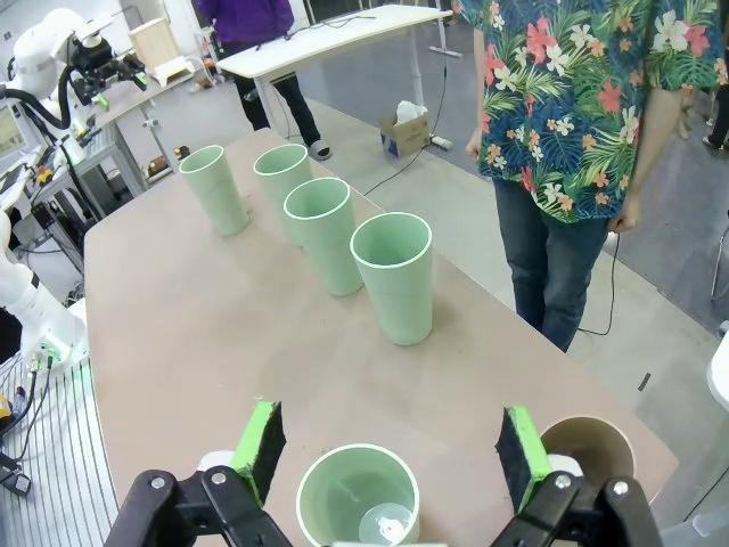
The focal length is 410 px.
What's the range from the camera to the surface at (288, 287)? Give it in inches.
25.1 in

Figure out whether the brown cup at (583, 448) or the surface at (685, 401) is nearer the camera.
The brown cup at (583, 448)

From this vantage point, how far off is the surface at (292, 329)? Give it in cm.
57.7 cm

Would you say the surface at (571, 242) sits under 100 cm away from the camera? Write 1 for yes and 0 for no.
1

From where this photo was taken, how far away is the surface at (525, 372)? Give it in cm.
46.2 cm

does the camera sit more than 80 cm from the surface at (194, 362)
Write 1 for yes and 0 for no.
0

